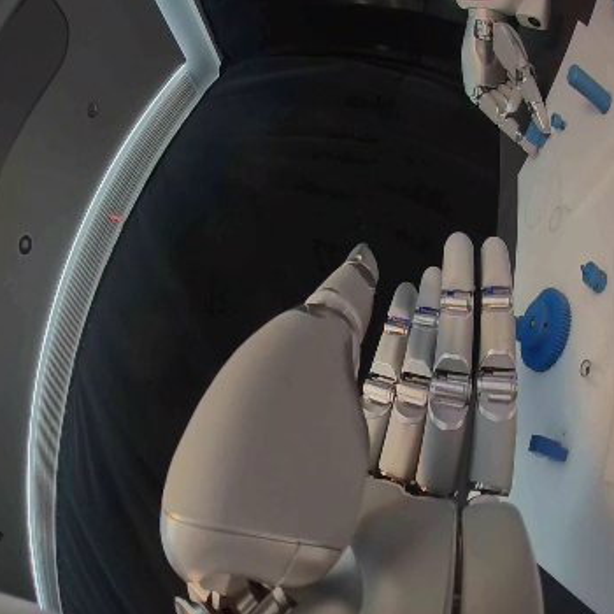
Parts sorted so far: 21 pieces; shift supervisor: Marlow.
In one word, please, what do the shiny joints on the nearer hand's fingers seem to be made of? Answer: Metal
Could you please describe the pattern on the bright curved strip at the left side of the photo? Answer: It has fine, closely spaced parallel lines across it.
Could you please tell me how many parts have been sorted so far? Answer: 21 pieces
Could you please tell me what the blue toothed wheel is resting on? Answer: A white surface
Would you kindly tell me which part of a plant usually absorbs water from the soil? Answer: The roots
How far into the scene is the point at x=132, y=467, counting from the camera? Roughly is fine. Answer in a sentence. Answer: The point at x=132, y=467 sits about 27 inches away.
